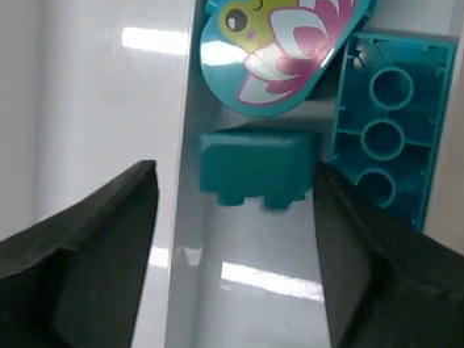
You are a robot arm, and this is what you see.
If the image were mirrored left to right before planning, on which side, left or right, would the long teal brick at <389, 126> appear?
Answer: left
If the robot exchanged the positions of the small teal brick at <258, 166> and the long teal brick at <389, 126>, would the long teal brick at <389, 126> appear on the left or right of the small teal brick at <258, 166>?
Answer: left
